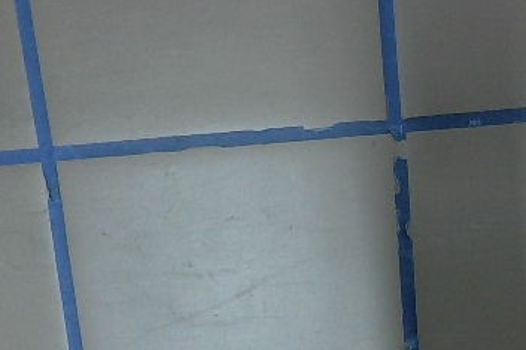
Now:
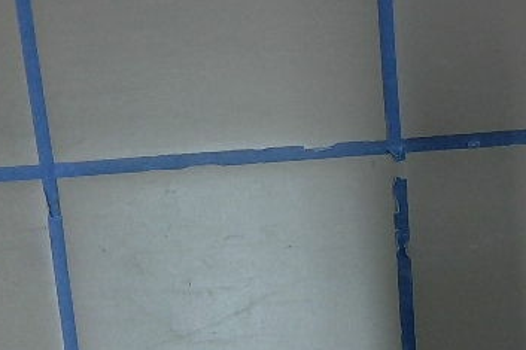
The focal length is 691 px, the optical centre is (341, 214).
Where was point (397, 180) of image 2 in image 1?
[397, 161]
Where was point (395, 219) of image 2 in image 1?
[396, 200]
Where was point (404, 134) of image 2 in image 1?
[405, 114]
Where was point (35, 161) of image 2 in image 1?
[33, 145]
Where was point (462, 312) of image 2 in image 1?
[464, 292]
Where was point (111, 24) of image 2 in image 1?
[107, 5]
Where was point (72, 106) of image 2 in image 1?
[70, 88]
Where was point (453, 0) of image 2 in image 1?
out of view
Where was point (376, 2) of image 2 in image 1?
out of view
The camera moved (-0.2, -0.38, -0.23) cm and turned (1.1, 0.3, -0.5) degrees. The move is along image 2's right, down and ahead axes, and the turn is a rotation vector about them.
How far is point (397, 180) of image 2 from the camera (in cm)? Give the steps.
In image 1: (397, 161)
Lens distortion: small
Corrected for the turn = (397, 161) rotated by (-1.1, -0.3, 0.5) degrees = (394, 175)
Parallax in y = 175 - 180 = -5 px, too small to triangulate
Depth: about 47.5 cm
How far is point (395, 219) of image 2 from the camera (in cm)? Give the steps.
In image 1: (396, 200)
Lens distortion: small
Corrected for the turn = (396, 200) rotated by (-1.1, -0.3, 0.5) degrees = (392, 214)
Parallax in y = 214 - 219 = -5 px, too small to triangulate
Depth: about 47.9 cm
